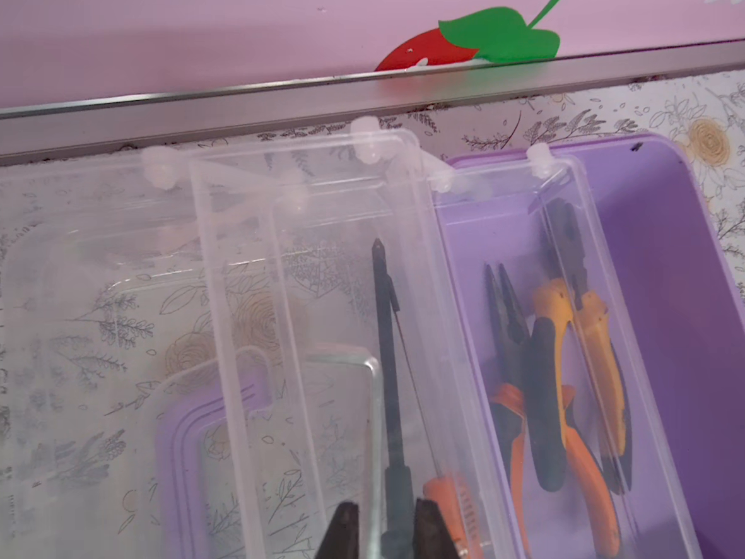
(1) Which is nearer the left edge of the frame, the tool kit at (274, 434) or the handle at (602, 513)?
Solution: the tool kit
(2) After a vertical cut through the gripper's center, which piece, left or right, should I keep to hold on to the tool kit at (274, 434)?
Solution: left
(3) To get the handle at (602, 513) centred in the shot as soon as possible, should the camera turn left or right?
Solution: right
